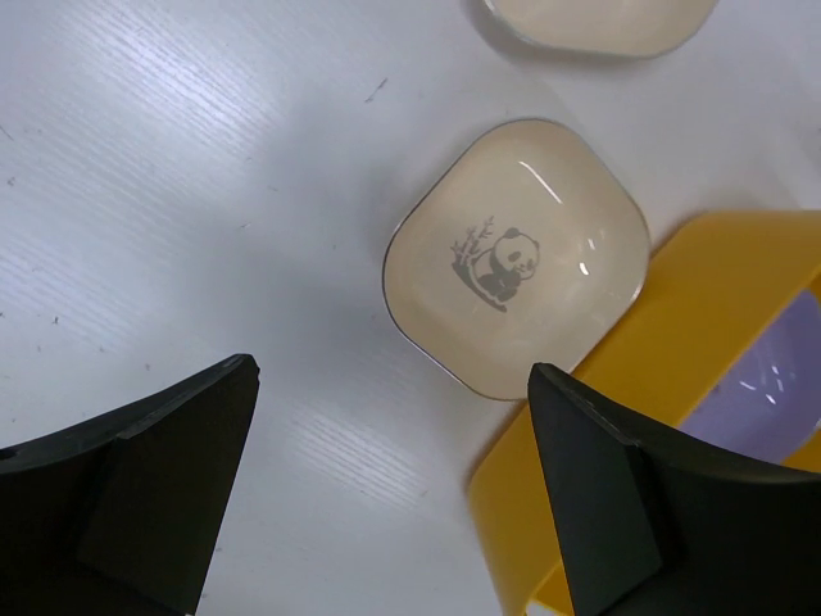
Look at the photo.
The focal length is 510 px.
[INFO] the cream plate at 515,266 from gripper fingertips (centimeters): 18.7
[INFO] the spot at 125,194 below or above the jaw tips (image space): above
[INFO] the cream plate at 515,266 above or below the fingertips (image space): above
